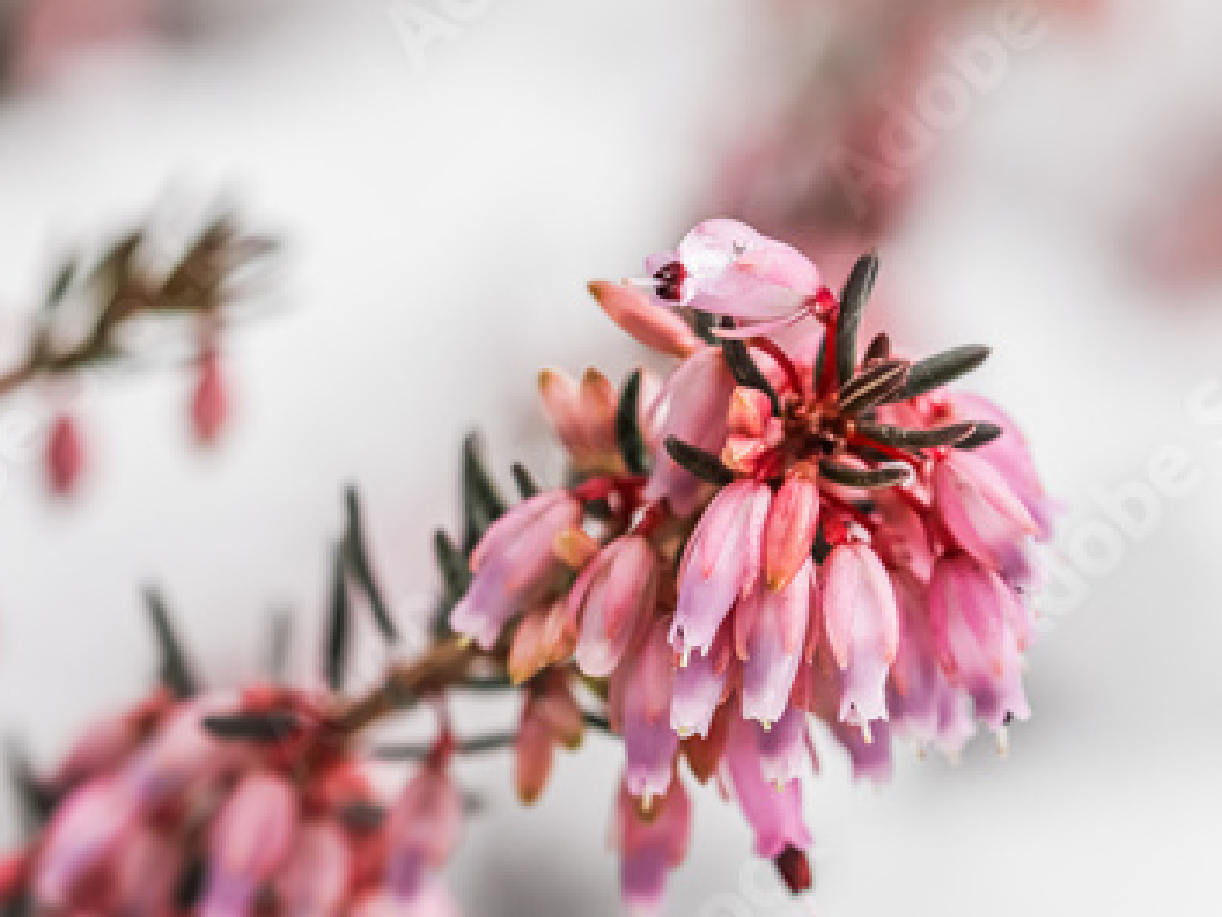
1. Would you mind estimating how wide the flower cluster at (x=765, y=547) is? Roughly is fine.
0.02 m
2. The pink flower at (x=859, y=630) from the heather sprig at (x=595, y=620), distance? Roughly is fine.
0.01 m
